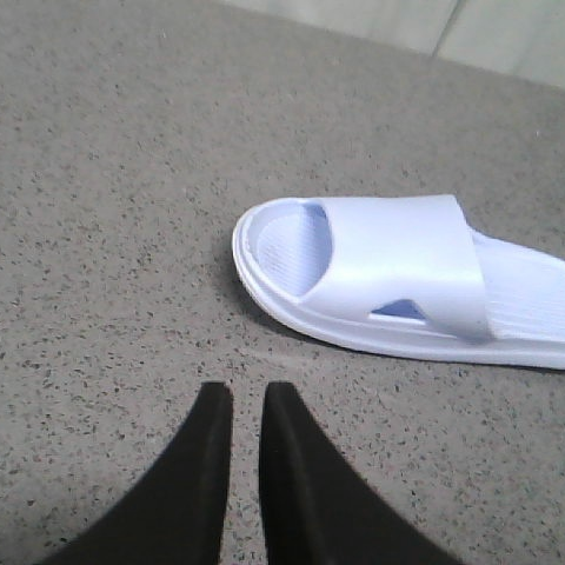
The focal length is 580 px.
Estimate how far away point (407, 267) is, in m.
0.297
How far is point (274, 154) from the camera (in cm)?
41.1
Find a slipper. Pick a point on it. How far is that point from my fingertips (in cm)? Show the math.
Where the fingertips would meet: pixel (248, 424), depth ≈ 11.6 cm
Slipper: pixel (376, 276), depth ≈ 29.3 cm
Ahead = object depth - fingertip depth = 29.3 - 11.6 = 17.7 cm
Right of the fingertips ≈ 6.4 cm
Down from the fingertips ≈ -2.5 cm
Straight-line distance = √(ahead² + right² + down²) = √(17.7² + 6.4² + (-2.5)²) = 19.0 cm
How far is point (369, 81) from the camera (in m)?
0.520
